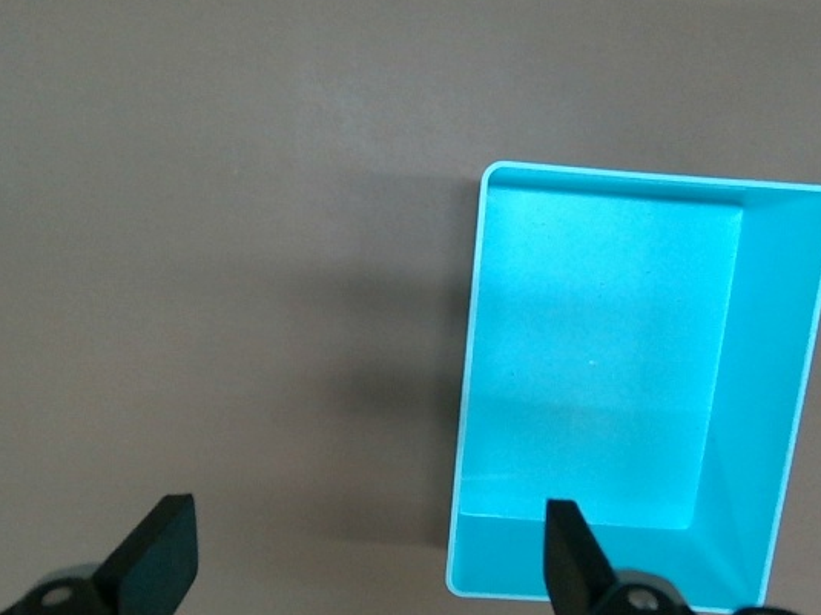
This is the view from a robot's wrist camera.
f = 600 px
Lining my fingers up with the blue box near (645,307) takes a sideways move of 21.1 cm to the right.
The remaining forward travel before the fingers are even with the blue box near (645,307) is 34.4 cm.
The up/down move of the end effector in its own frame that lines it up with the blue box near (645,307) is 1.2 cm up.
